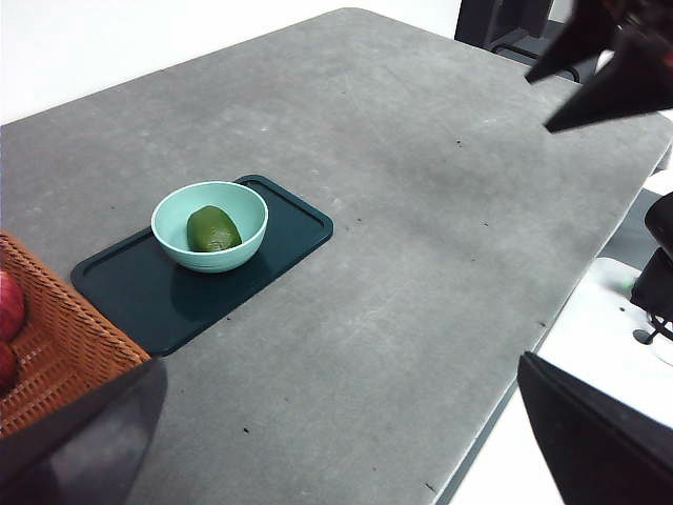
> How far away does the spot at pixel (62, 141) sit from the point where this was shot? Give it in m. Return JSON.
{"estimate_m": 0.710}
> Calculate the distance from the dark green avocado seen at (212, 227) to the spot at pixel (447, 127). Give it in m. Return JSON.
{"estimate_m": 0.457}
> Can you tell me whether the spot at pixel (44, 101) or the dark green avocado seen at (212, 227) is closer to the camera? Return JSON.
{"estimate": "dark green avocado seen at (212, 227)"}
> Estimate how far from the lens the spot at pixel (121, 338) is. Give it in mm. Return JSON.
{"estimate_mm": 395}
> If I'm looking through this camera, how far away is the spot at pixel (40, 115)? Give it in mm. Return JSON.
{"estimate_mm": 760}
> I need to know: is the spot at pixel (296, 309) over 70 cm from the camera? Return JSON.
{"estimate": false}
